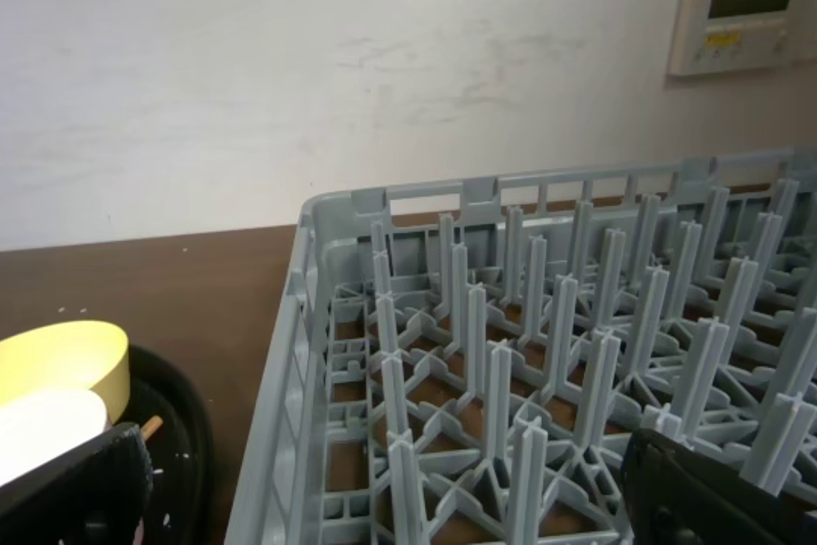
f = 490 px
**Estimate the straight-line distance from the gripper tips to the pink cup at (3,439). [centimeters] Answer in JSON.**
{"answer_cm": 24.4}

